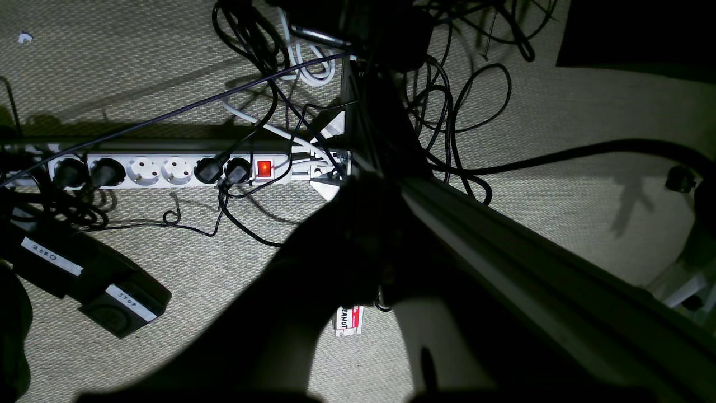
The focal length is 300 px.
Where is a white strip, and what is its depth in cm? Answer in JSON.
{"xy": [118, 294], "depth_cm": 51.1}
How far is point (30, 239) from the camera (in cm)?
44.9
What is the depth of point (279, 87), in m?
0.488
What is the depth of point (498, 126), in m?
0.678
